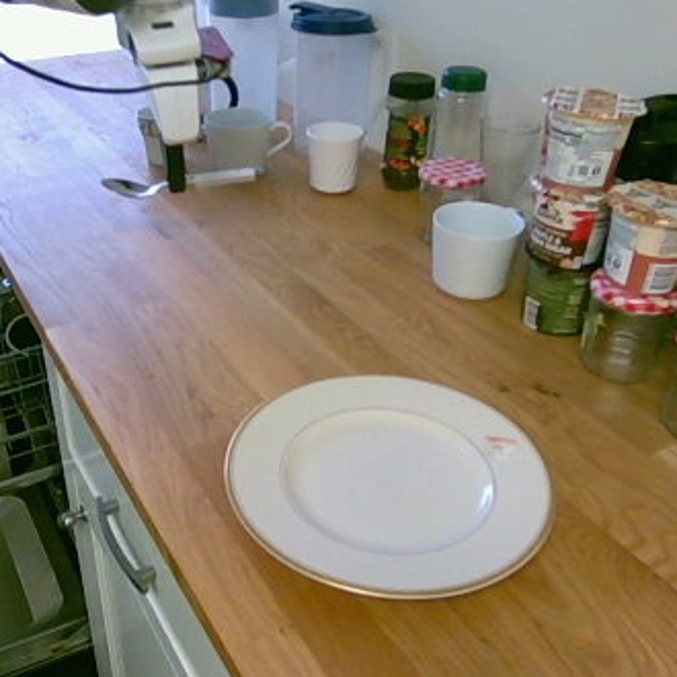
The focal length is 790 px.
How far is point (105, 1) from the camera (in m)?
0.71
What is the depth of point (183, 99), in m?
0.79
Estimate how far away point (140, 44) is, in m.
0.77
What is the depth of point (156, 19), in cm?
78.4
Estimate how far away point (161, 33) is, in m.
0.77
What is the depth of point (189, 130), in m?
0.80
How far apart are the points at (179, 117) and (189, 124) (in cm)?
1.2
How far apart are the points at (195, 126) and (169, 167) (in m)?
0.12
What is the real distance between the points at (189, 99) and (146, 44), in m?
0.07
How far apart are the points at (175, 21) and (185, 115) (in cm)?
9.1
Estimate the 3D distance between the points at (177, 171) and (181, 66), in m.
0.16
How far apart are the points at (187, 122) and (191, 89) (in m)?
0.03
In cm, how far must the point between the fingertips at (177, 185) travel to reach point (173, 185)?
1.2
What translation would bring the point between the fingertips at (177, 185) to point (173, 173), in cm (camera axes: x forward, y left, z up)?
-2.4, 0.2, 1.0
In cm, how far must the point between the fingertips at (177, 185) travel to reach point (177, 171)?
2.8
